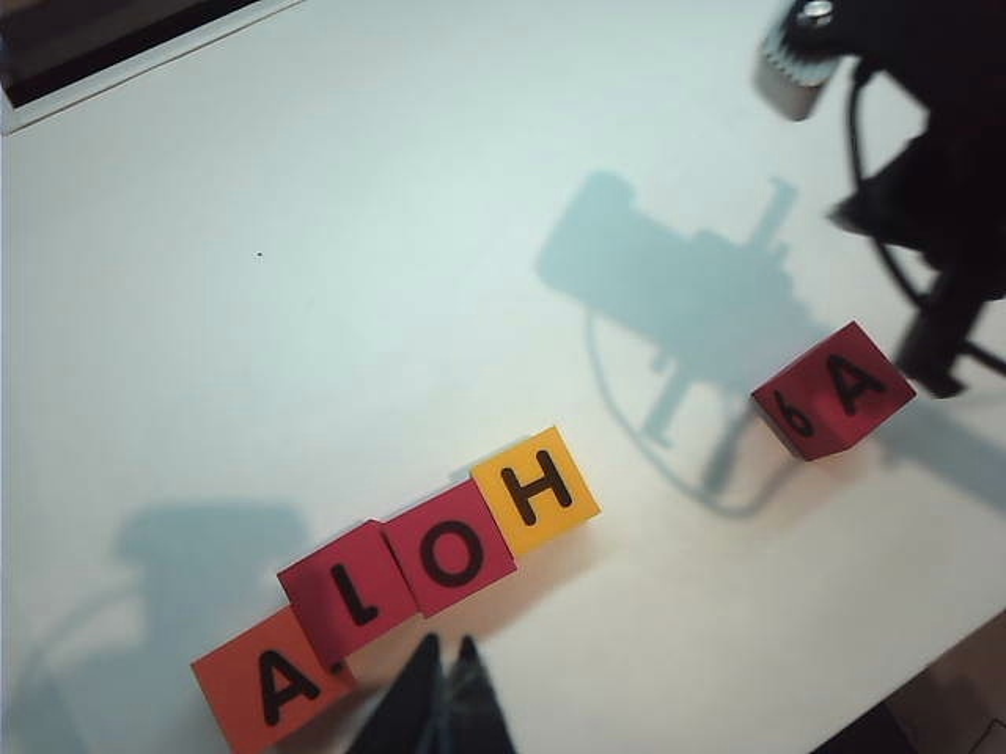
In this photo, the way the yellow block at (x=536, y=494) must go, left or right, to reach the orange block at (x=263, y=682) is left.
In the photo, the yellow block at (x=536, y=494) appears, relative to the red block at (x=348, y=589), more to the right.
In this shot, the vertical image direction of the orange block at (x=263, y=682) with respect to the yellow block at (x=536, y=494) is down.
